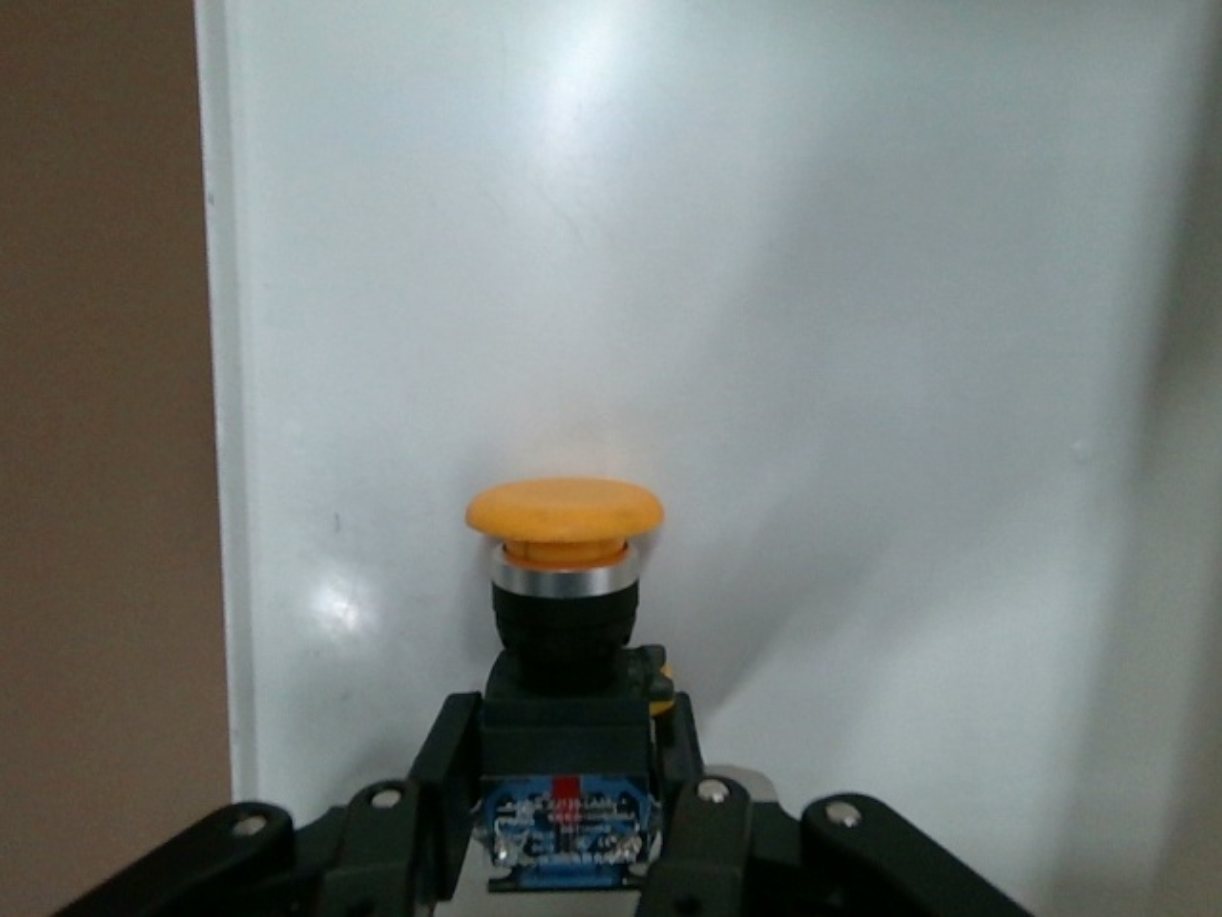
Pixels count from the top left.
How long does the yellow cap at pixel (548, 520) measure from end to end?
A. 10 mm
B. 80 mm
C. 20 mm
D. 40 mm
D
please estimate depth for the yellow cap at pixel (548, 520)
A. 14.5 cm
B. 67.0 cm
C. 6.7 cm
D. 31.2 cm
A
